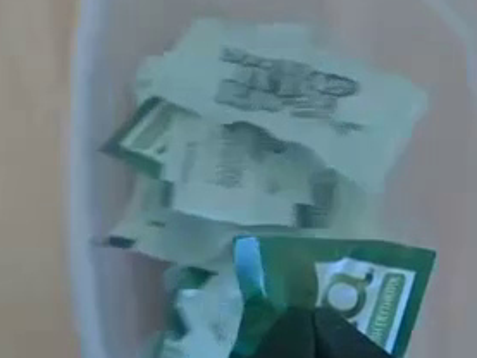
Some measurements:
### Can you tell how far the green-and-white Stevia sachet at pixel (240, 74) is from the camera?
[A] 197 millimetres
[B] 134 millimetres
[B]

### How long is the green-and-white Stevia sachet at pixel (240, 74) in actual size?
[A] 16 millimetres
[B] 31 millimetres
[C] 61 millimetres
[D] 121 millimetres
[C]

